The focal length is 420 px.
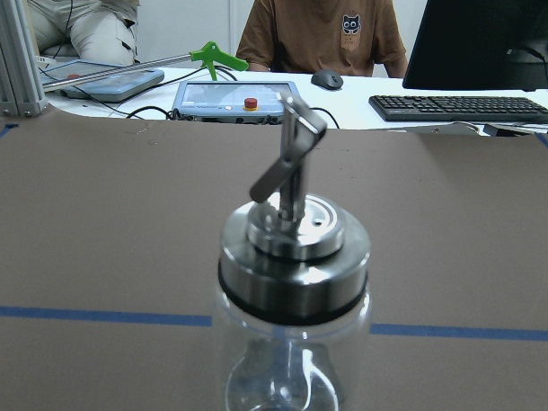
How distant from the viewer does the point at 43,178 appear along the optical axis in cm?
48.8

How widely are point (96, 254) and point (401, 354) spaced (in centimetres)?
27.4

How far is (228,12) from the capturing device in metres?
2.30

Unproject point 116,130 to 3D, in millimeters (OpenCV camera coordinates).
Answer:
(-232, -110, 611)

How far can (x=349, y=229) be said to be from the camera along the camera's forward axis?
0.14 meters

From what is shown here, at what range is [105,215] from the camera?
16.97 inches

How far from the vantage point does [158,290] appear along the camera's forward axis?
344mm

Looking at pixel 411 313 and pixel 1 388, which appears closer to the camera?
pixel 1 388

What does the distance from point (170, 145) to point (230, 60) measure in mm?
602

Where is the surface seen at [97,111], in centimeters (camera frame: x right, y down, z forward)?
(-40.0, -21.2, 94.1)

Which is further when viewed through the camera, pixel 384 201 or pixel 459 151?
pixel 459 151

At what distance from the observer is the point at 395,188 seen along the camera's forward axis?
0.51 m

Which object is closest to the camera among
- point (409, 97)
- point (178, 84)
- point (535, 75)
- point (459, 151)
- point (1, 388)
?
point (1, 388)

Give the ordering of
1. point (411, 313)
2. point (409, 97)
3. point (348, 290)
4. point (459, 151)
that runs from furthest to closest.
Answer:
point (409, 97) → point (459, 151) → point (411, 313) → point (348, 290)

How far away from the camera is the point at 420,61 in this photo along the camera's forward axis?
2.298 feet

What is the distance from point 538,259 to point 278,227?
37.2cm

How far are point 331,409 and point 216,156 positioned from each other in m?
0.43

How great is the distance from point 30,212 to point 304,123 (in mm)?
408

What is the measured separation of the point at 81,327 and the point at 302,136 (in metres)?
0.27

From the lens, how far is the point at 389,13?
56.68 inches

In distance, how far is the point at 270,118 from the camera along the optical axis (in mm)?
895

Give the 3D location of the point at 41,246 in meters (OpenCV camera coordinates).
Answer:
(-0.215, 0.038, 0.384)
